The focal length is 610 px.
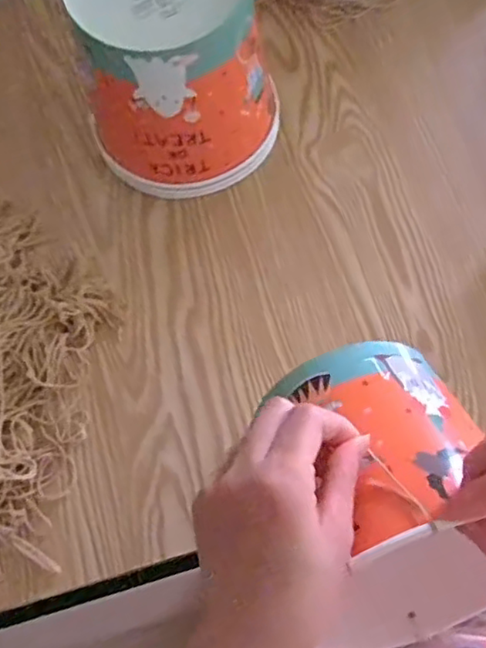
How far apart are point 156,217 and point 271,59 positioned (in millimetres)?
199

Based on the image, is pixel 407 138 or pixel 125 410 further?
pixel 407 138

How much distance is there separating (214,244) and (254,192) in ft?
0.20

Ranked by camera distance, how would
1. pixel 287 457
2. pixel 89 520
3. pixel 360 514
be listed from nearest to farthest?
1. pixel 287 457
2. pixel 360 514
3. pixel 89 520

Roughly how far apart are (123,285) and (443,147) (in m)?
0.31

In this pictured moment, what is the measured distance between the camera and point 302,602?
9.88 inches

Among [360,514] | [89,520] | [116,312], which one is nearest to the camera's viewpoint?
[360,514]

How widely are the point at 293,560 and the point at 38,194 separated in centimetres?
42.1

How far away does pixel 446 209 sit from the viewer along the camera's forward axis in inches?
21.13

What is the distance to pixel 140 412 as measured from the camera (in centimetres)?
48.5

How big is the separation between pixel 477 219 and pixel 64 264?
0.35 m

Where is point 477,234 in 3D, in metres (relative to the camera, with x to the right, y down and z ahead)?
(0.204, -0.076, 0.524)

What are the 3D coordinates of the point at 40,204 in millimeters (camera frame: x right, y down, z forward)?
(-172, -100, 551)

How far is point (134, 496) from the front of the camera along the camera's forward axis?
465mm

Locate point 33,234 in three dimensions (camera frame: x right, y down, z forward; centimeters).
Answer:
(-17.4, -7.3, 53.7)

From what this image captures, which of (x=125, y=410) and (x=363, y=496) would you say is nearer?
(x=363, y=496)

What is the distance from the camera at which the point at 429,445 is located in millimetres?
308

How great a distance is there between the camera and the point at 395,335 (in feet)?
1.61

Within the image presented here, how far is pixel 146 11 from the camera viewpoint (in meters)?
0.45

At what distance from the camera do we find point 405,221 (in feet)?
1.75

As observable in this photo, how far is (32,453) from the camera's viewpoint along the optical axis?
0.47 metres

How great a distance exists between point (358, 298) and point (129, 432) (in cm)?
21.3

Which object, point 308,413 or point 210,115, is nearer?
point 308,413
